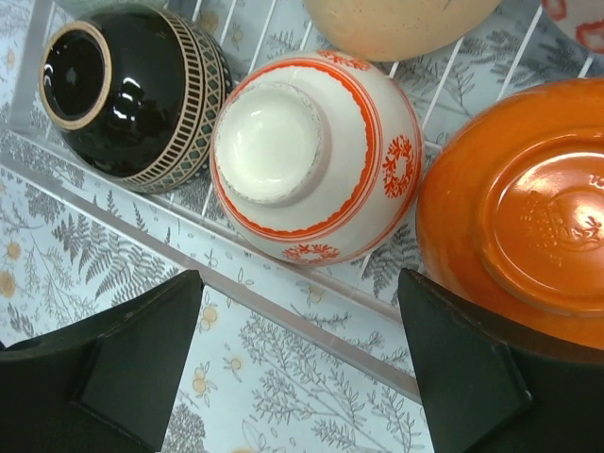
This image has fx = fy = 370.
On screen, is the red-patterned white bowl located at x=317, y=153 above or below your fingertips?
above

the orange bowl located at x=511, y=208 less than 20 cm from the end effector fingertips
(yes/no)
yes

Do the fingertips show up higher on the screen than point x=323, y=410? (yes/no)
yes

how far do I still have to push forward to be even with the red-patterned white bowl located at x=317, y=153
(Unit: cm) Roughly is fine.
approximately 3 cm

